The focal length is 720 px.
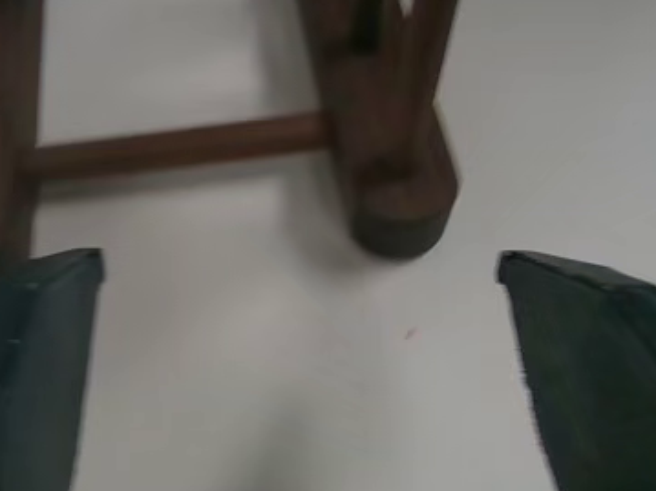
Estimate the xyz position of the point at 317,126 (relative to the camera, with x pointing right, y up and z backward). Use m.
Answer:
(-0.003, 0.028, -0.173)

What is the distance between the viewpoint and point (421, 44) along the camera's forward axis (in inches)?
5.22

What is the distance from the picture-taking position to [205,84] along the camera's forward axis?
192 mm

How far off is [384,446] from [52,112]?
0.398ft

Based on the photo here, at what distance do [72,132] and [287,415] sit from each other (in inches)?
3.71

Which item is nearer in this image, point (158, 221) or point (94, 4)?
point (158, 221)

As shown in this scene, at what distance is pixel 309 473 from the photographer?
14.1 cm

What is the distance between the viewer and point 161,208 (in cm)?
17.0

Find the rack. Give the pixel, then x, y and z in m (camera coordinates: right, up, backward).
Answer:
(194,143), at (-0.032, 0.024, -0.170)

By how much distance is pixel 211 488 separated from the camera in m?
0.138

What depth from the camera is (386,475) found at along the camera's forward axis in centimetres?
14.1

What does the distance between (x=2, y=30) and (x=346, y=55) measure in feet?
0.291

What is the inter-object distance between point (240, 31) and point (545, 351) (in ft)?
0.459

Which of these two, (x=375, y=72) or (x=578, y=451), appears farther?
(x=375, y=72)

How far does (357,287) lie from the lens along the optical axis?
16.2 centimetres

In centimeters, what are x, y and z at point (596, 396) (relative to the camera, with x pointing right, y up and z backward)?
(2.9, -1.6, -8.3)

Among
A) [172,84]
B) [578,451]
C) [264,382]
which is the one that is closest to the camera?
[578,451]

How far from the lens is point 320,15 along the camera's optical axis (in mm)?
181
